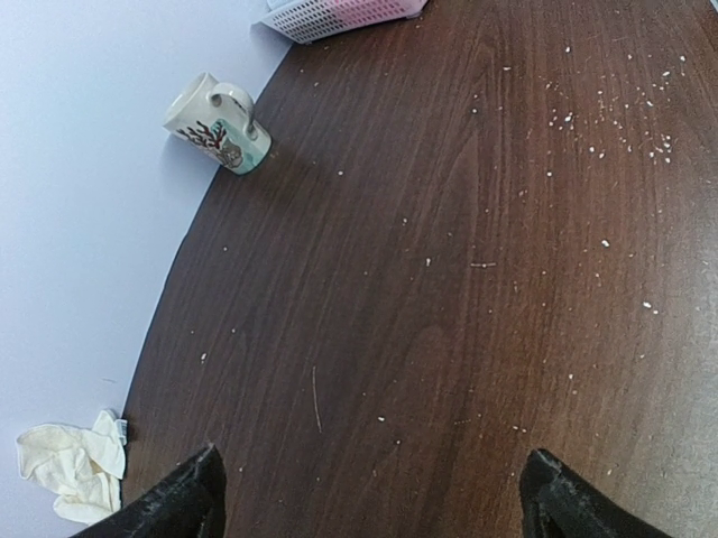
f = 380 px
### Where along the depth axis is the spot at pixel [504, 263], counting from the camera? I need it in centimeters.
Approximately 25.1 cm.

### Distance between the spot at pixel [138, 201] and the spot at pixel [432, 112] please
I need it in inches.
Approximately 16.4 in.

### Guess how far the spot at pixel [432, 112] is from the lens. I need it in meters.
Approximately 0.351 m.

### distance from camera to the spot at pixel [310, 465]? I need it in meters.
Approximately 0.267 m.

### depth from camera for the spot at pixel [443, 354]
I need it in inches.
Approximately 9.8 in.

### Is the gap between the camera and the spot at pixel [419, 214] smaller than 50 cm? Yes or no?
Yes.

